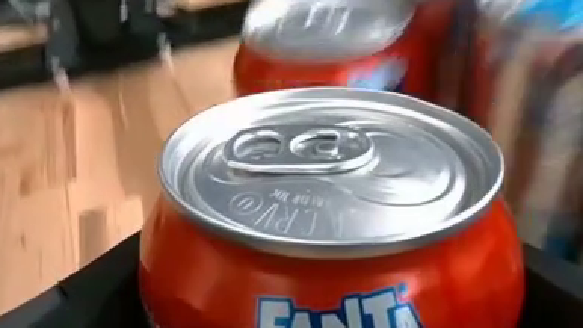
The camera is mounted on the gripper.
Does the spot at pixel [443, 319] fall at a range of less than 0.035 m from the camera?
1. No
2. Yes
1
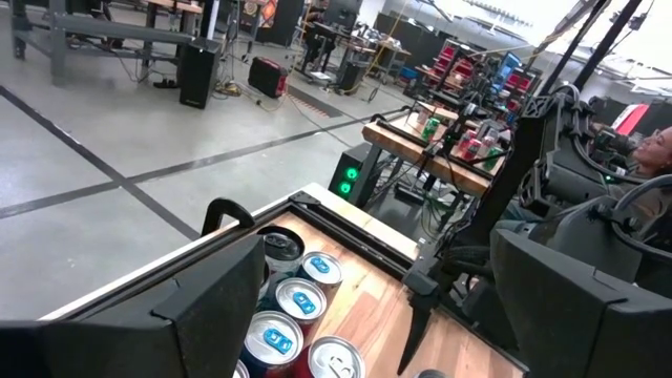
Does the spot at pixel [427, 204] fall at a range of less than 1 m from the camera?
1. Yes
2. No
2
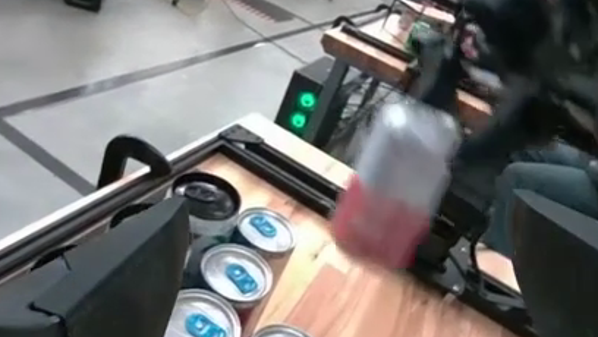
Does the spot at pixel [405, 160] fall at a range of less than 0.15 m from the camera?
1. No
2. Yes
1
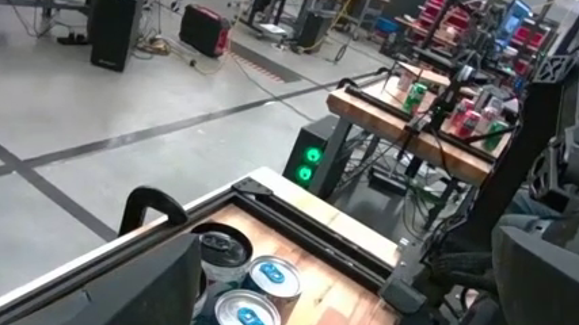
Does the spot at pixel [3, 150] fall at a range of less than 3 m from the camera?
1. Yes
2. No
1
